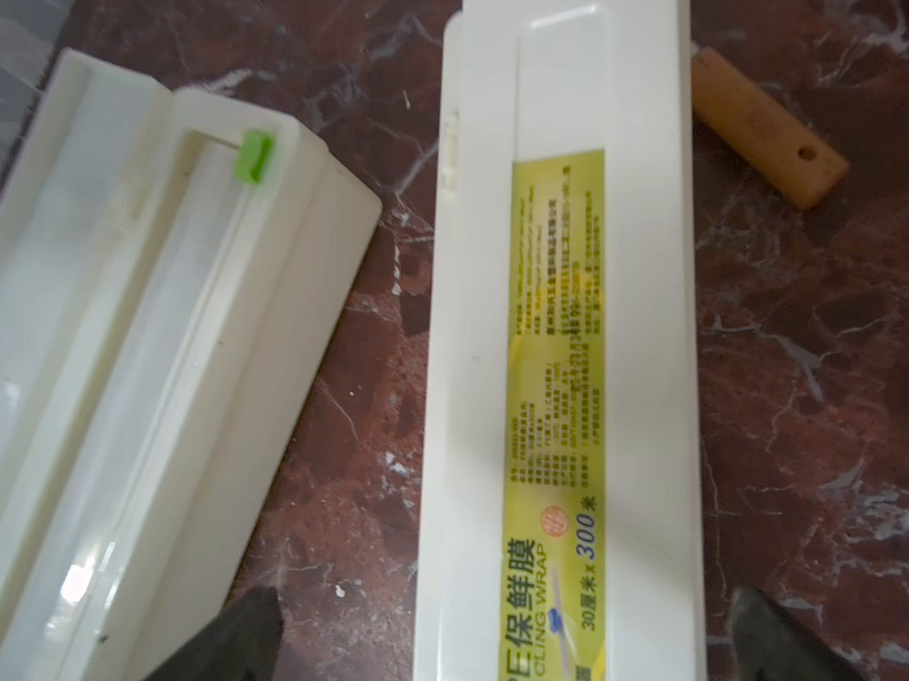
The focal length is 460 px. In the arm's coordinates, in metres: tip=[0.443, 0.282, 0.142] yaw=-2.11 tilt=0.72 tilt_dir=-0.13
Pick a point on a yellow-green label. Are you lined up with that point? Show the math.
Yellow-green label: at (552, 584)
Spot straight below the gripper: (546, 561)
Error right in the image ≈ 0.002 m
Error up in the image ≈ -0.006 m
Image right, in the arm's axes = (cos(yaw), sin(yaw)) = (cos(-2.11), sin(-2.11)) = (-0.513, -0.858)
Image up, in the arm's axes = (-sin(yaw), cos(yaw)) = (0.858, -0.513)
Move = error right × image right + error up × image up = 0.002 × (-0.513, -0.858) + (-0.006) × (0.858, -0.513) = (-0.006, 0.001) m
Goal = tip + move = (0.443, 0.282) + (-0.006, 0.001) = (0.437, 0.283) m
Length of the move = √((-0.006)² + 0.001²) = 0.006 m
Lined up (within 0.02 m)? 0.006 < 0.02, so yes
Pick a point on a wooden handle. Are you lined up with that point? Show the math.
Wooden handle: at (742, 113)
Spot straight below the gripper: (546, 561)
Error right in the image ≈ 0.073 m
Error up in the image ≈ 0.161 m
Image right, in the arm's axes = (cos(yaw), sin(yaw)) = (cos(-2.11), sin(-2.11)) = (-0.513, -0.858)
Image up, in the arm's axes = (-sin(yaw), cos(yaw)) = (0.858, -0.513)
Move = error right × image right + error up × image up = 0.073 × (-0.513, -0.858) + 0.161 × (0.858, -0.513) = (0.101, -0.145) m
Goal = tip + move = (0.443, 0.282) + (0.101, -0.145) = (0.544, 0.137) m
Length of the move = √(0.101² + (-0.145)²) = 0.177 m
Lined up (within 0.02 m)? 0.177 ≥ 0.02, so no
